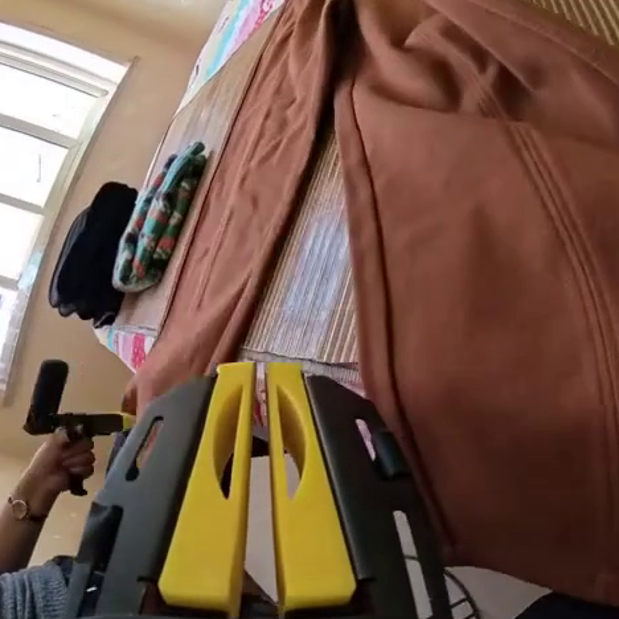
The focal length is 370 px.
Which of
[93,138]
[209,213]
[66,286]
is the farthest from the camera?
[93,138]

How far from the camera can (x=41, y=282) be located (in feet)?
4.227

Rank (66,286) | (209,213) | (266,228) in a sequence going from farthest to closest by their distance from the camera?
(66,286) → (209,213) → (266,228)

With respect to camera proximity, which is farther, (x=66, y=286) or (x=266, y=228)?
(x=66, y=286)

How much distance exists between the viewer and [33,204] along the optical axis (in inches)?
54.06

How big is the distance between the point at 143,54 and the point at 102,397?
163.1 cm

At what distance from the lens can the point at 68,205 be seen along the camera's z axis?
4.397ft

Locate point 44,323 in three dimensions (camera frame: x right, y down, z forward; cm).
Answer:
(-108.7, 1.8, 129.7)

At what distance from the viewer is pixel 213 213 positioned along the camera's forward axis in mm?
518

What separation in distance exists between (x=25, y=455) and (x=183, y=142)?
142.8cm

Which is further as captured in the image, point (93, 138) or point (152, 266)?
point (93, 138)

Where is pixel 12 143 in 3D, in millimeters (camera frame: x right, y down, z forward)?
(-1321, -849, 1319)

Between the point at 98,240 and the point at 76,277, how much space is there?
3.98 inches

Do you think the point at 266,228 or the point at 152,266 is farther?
the point at 152,266

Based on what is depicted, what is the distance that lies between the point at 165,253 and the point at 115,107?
132.8 cm

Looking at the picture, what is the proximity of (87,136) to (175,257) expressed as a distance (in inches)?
51.47

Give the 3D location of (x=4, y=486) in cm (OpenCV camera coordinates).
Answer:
(-109.0, 59.5, 94.0)

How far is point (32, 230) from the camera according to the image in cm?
137.8

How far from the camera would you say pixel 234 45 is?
2.881ft

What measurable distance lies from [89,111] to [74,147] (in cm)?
22.9

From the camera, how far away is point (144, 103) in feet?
4.934

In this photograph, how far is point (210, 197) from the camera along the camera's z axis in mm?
550

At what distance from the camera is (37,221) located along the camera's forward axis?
1.389 meters
